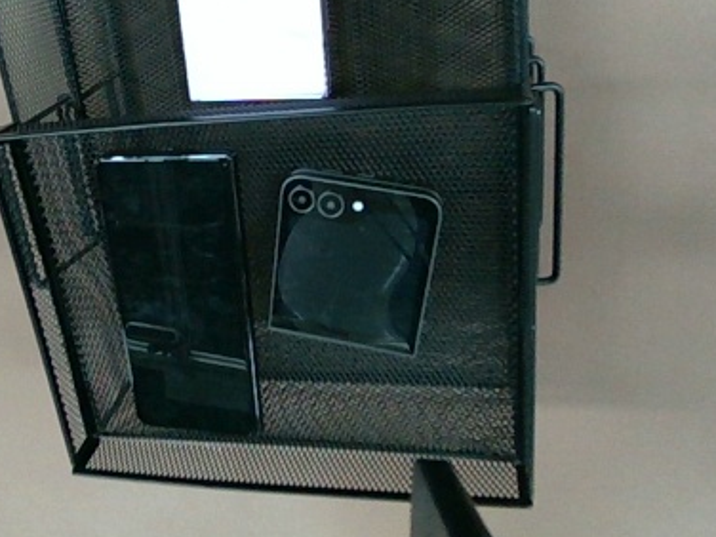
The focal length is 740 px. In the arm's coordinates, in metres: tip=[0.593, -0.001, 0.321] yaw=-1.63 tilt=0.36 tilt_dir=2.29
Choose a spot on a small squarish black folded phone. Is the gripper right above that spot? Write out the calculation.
Small squarish black folded phone: pixel (351, 259)
Where the gripper would land: (326, 203)
Gap right in the image ≈ 0.012 m
Gap up in the image ≈ -0.026 m
Image right, in the arm's axes = (cos(yaw), sin(yaw)) = (cos(-1.63), sin(-1.63)) = (-0.059, -0.998)
Image up, in the arm's axes = (-sin(yaw), cos(yaw)) = (0.998, -0.059)
Move = gap right · image right + gap up · image up = 0.012 · (-0.059, -0.998) + (-0.026) · (0.998, -0.059) = (-0.027, -0.010) m
New position = tip + move = (0.593, -0.001) + (-0.027, -0.010) = (0.566, -0.011) m
Length of the move = √((-0.027)² + (-0.010)²) = 0.029 m
Lined up (within 0.02 m)? 0.029 ≥ 0.02, so no
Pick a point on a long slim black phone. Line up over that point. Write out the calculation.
Long slim black phone: pixel (179, 288)
Where the gripper would land: (326, 203)
Gap right in the image ≈ -0.073 m
Gap up in the image ≈ -0.052 m
Image right, in the arm's axes = (cos(yaw), sin(yaw)) = (cos(-1.63), sin(-1.63)) = (-0.059, -0.998)
Image up, in the arm's axes = (-sin(yaw), cos(yaw)) = (0.998, -0.059)
Move = gap right · image right + gap up · image up = -0.073 · (-0.059, -0.998) + (-0.052) · (0.998, -0.059) = (-0.048, 0.076) m
New position = tip + move = (0.593, -0.001) + (-0.048, 0.076) = (0.545, 0.075) m
Length of the move = √((-0.048)² + 0.076²) = 0.090 m
Lined up before moving (within 0.02 m)? 0.090 ≥ 0.02, so no
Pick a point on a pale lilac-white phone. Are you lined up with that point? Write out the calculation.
Pale lilac-white phone: pixel (250, 12)
Where the gripper would land: (326, 203)
Gap right in the image ≈ -0.048 m
Gap up in the image ≈ 0.076 m
Image right, in the arm's axes = (cos(yaw), sin(yaw)) = (cos(-1.63), sin(-1.63)) = (-0.059, -0.998)
Image up, in the arm's axes = (-sin(yaw), cos(yaw)) = (0.998, -0.059)
Move = gap right · image right + gap up · image up = -0.048 · (-0.059, -0.998) + 0.076 · (0.998, -0.059) = (0.079, 0.043) m
New position = tip + move = (0.593, -0.001) + (0.079, 0.043) = (0.672, 0.042) m
Length of the move = √(0.079² + 0.043²) = 0.090 m
Lined up (within 0.02 m)? 0.090 ≥ 0.02, so no
